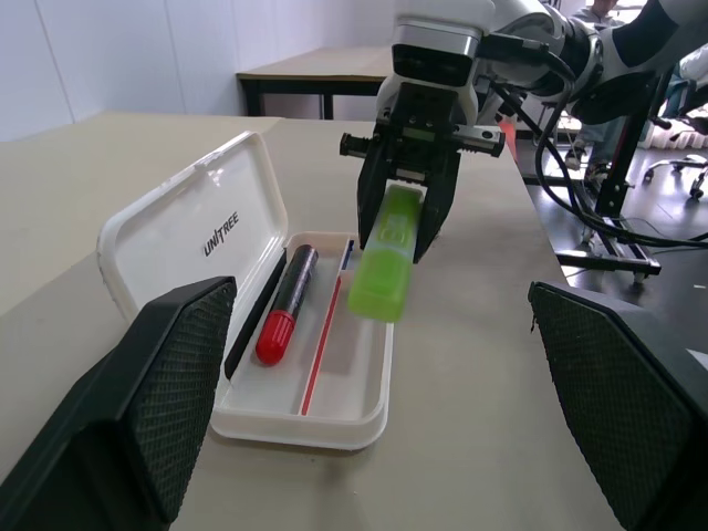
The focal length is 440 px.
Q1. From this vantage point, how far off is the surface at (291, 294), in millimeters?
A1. 285 millimeters

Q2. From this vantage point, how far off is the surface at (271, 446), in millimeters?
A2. 203 millimeters

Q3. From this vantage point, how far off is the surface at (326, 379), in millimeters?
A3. 234 millimeters

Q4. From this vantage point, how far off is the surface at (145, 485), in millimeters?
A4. 62 millimeters

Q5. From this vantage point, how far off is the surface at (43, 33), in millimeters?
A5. 709 millimeters

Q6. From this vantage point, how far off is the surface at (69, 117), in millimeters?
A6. 771 millimeters

